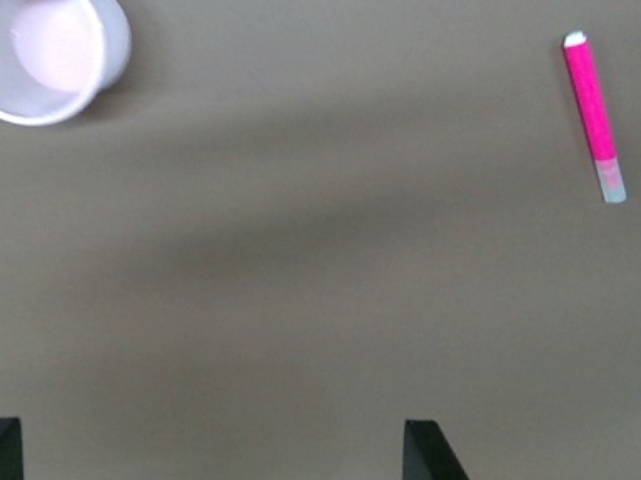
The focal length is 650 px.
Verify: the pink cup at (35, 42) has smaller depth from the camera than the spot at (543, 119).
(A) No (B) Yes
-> (B) Yes
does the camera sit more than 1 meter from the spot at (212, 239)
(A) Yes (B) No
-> (B) No
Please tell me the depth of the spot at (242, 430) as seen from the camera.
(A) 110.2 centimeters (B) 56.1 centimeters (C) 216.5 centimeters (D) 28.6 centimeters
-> (B) 56.1 centimeters
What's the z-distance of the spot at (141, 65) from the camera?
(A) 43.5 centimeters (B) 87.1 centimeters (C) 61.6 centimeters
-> (A) 43.5 centimeters
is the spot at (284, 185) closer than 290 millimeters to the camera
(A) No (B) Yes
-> (A) No
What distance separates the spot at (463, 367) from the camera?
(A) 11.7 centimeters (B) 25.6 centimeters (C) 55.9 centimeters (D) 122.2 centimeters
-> (C) 55.9 centimeters
